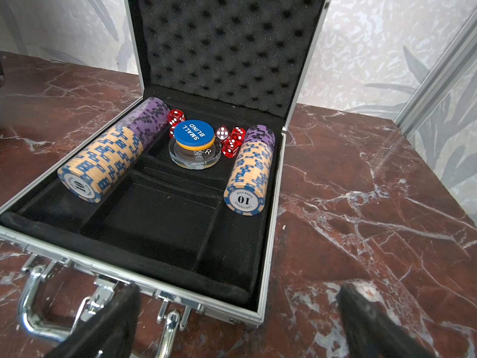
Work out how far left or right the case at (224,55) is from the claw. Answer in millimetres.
17 millimetres to the left
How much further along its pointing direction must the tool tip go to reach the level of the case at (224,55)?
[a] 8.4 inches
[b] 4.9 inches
a
